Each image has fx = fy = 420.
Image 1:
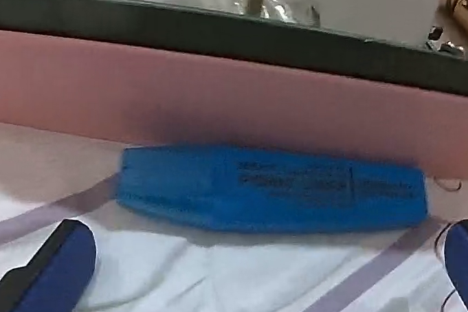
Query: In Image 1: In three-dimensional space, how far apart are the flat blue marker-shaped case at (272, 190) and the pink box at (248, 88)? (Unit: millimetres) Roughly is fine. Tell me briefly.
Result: I get 33 millimeters.
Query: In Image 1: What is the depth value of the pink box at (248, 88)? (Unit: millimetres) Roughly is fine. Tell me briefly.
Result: Looks like 110 millimeters.
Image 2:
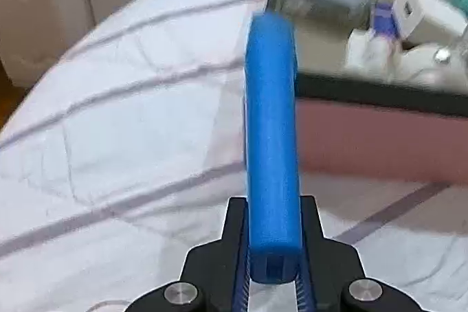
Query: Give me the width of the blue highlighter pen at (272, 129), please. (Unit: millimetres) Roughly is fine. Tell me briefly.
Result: About 13 millimeters.
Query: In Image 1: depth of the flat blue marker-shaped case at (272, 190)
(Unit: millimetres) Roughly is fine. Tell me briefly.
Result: 122 millimeters from the camera.
